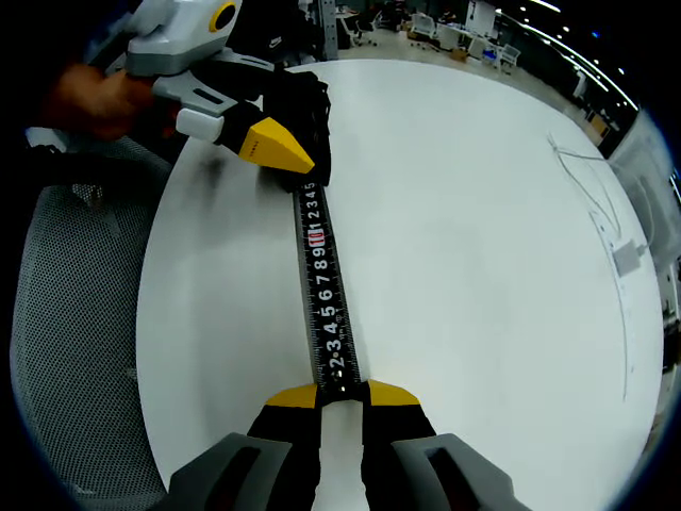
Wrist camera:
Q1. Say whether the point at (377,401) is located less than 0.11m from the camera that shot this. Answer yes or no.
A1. yes

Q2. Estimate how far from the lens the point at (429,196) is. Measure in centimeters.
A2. 16.9

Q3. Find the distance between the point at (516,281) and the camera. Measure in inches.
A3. 5.6

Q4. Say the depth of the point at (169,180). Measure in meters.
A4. 0.201

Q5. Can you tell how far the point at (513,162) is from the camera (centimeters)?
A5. 19.2

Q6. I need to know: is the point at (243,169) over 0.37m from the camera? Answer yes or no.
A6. no

